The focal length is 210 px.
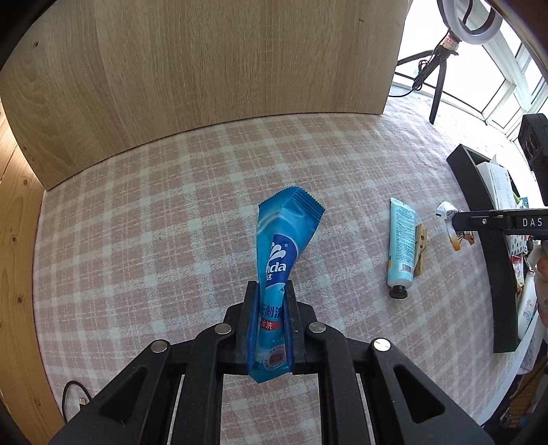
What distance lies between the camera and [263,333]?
0.096 meters

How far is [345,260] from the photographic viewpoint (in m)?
0.181

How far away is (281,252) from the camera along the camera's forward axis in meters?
0.109

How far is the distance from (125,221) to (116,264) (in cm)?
4.3

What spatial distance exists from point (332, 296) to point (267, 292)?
8.8cm

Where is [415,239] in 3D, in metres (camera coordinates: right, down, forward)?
(0.157, 0.007, 0.191)

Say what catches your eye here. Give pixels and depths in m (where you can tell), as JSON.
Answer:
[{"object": "tube", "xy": [401, 243]}, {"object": "ring-light tripod", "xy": [442, 68]}, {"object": "pink checked cloth", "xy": [154, 223], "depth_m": 0.176}, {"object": "blue wet-wipe sachet", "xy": [281, 246], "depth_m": 0.109}, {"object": "wooden board", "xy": [206, 68]}, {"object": "wooden clothespin", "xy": [420, 250], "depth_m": 0.187}]

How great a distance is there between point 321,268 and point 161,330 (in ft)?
0.482

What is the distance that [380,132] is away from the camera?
0.871 feet

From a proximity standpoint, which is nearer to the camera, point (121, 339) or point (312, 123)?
point (121, 339)

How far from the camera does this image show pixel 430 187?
9.08 inches

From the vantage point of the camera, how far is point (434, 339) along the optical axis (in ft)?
0.504

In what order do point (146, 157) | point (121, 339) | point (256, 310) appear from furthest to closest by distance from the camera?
point (146, 157) > point (121, 339) > point (256, 310)

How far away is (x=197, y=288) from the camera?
0.161 m

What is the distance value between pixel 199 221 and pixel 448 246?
0.949ft

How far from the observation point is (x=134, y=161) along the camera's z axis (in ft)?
0.650

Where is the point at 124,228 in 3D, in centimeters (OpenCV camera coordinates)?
(-14.4, -0.5, 16.9)

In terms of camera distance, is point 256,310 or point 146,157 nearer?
point 256,310
